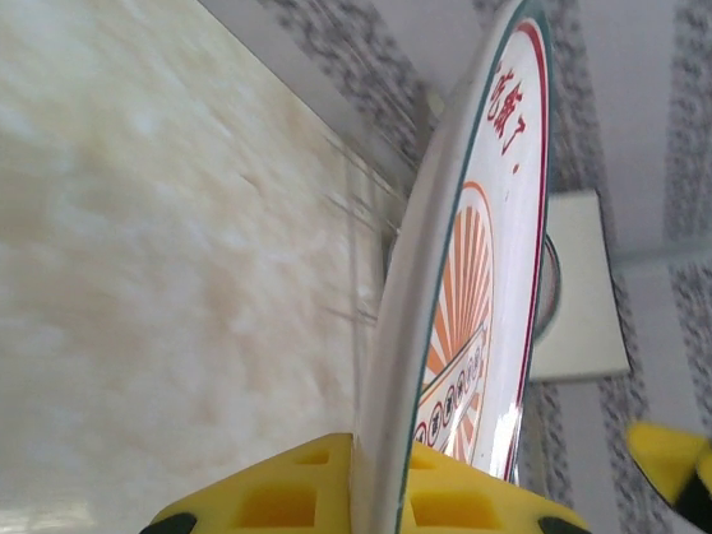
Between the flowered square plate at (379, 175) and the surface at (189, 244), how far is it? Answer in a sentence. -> This photo doesn't show any flowered square plate.
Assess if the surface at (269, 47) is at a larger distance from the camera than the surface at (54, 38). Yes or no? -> Yes
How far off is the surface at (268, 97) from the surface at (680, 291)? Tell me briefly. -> Best guess: 723 mm.
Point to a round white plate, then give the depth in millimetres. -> (472, 288), 154 mm
